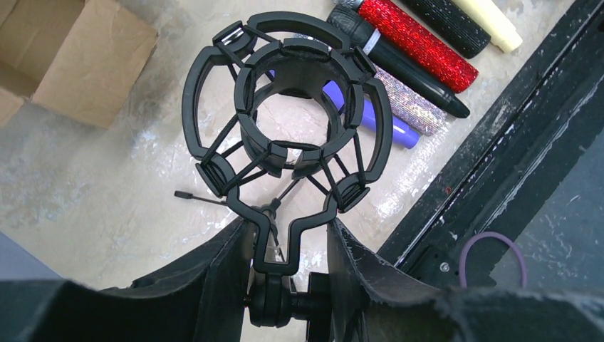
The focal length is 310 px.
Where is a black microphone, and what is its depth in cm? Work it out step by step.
Location: (387, 56)
Edge pixels: (391, 74), (406, 55)
Span in pixels = √((406 − 391)² + (74 − 55)²) = 24 px
Physical span ≈ 3.2 cm
Distance from the camera = focal length × physical span / span in pixels = 310 × 3.2 / 24 = 41.3 cm
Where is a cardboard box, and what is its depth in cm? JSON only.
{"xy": [78, 44], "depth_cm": 28.6}
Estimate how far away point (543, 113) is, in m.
0.453
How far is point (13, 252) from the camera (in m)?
0.410
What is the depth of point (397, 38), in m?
0.411
